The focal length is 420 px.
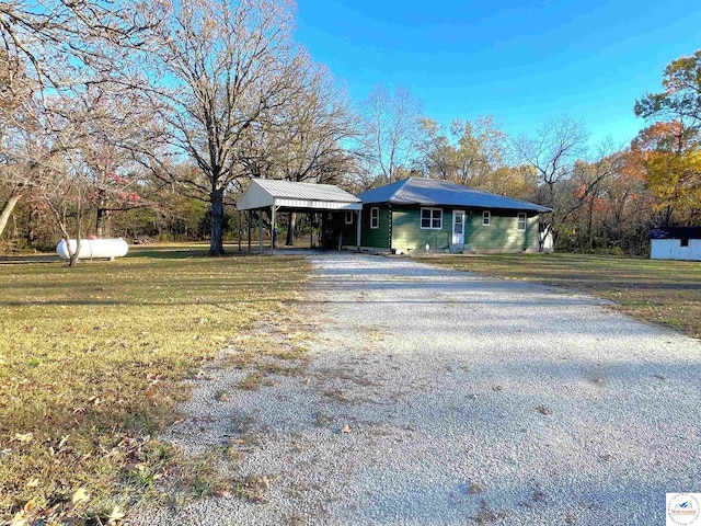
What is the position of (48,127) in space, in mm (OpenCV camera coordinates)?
(-3278, -1470, 4594)

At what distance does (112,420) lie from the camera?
285 centimetres

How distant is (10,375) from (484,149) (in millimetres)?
40846

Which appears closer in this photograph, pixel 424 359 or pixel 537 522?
pixel 537 522

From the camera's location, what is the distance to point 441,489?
7.11 feet

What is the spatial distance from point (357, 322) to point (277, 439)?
3388 millimetres

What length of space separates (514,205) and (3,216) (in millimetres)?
21126

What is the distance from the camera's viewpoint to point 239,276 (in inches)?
444

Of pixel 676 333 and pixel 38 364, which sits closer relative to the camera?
pixel 38 364

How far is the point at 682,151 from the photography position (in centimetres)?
2381

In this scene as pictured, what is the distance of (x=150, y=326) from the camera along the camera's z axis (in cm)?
548

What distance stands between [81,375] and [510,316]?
218 inches

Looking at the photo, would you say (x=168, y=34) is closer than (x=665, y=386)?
No

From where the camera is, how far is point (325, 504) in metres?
2.04

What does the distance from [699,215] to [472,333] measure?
29.9m

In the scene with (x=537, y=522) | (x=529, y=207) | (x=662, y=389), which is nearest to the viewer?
(x=537, y=522)

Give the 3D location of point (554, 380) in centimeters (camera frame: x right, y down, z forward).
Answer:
(180, 104, 373)

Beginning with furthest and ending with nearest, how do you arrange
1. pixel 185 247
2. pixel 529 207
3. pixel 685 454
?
pixel 185 247 > pixel 529 207 > pixel 685 454

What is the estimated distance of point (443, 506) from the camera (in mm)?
2035

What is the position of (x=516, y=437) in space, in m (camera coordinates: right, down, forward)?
(1.06, 1.12, 2.71)

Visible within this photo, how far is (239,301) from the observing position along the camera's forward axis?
7426 millimetres

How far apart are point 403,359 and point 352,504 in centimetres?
229

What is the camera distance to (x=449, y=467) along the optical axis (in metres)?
2.37
